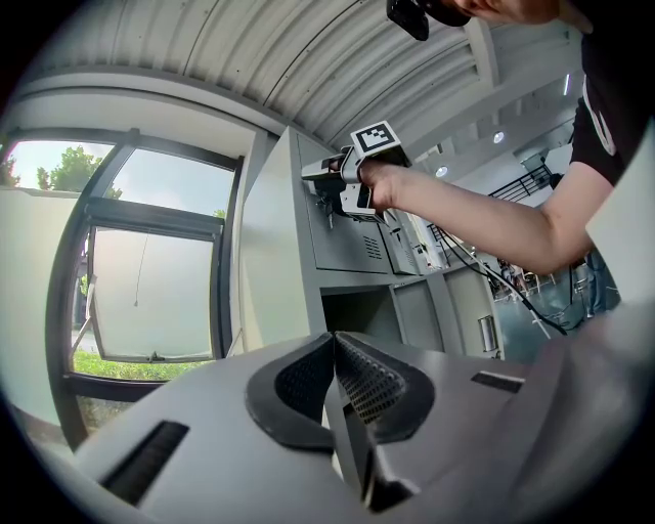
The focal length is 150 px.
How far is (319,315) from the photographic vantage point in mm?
216

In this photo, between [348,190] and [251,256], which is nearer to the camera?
[348,190]

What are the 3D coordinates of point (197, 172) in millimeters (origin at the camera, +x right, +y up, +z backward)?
(-988, 649, -851)

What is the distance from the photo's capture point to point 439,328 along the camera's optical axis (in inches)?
12.68

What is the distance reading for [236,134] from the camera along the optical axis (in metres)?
0.86

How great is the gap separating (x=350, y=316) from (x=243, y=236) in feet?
1.66

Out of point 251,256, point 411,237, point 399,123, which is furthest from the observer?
point 399,123

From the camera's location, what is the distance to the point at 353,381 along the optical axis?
0.08 metres

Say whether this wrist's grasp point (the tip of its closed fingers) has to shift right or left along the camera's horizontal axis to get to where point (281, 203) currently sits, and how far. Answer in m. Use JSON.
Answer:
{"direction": "left", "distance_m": 0.107}

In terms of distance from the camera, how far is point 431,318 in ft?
1.12

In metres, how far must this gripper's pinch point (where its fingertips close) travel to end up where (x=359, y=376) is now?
0.04

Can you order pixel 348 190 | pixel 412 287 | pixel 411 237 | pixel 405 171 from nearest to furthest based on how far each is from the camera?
pixel 405 171 → pixel 348 190 → pixel 412 287 → pixel 411 237

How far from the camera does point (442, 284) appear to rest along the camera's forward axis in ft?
1.12

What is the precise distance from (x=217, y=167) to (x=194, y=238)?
68.4 centimetres

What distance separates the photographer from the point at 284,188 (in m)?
0.31

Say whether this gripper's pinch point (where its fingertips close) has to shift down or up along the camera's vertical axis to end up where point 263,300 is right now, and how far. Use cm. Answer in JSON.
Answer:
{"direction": "down", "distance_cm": 4.0}

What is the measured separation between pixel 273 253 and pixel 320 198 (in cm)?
15.4

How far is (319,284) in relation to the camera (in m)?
0.24

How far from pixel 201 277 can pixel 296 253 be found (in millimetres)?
875

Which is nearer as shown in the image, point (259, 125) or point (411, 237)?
point (411, 237)

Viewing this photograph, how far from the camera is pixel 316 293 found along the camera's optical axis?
0.747ft

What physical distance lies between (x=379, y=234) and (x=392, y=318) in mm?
259

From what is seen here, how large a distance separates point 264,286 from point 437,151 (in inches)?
247.86

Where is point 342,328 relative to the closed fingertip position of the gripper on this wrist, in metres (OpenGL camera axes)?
(0.039, -0.196, -0.419)

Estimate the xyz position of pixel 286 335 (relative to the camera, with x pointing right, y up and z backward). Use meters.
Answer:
(-0.073, -0.129, -0.241)

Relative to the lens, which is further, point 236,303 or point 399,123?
point 399,123

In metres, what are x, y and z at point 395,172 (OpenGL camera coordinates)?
(0.098, 0.129, -0.201)
